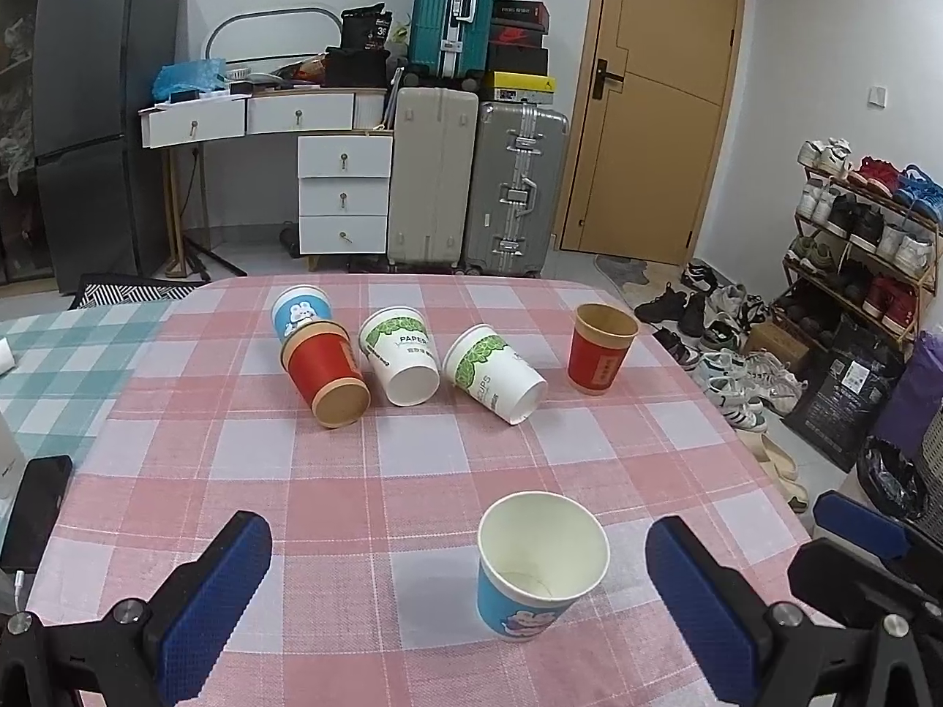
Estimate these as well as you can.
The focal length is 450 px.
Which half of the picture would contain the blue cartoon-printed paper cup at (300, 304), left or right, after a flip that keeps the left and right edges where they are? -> left
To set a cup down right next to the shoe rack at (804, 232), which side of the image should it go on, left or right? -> right
